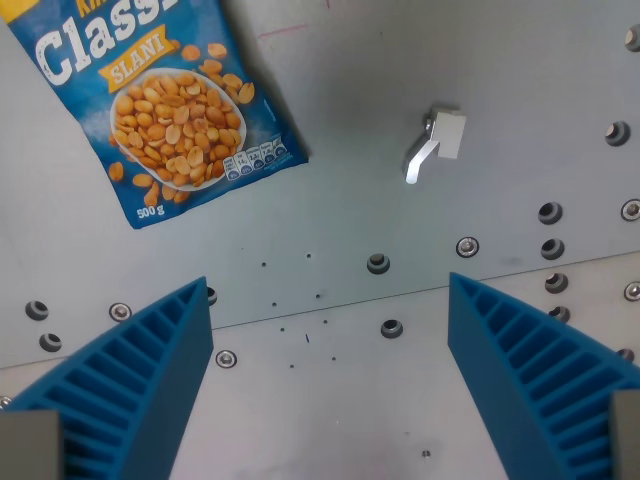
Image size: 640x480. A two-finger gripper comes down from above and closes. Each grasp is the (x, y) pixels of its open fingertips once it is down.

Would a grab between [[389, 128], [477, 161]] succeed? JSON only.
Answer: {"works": true}

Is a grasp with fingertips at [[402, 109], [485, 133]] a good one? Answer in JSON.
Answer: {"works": true}

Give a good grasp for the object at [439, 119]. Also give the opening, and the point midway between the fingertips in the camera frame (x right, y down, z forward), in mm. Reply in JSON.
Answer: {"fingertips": [[404, 132], [464, 159]], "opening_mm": 48, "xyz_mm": [79, -71, 431]}

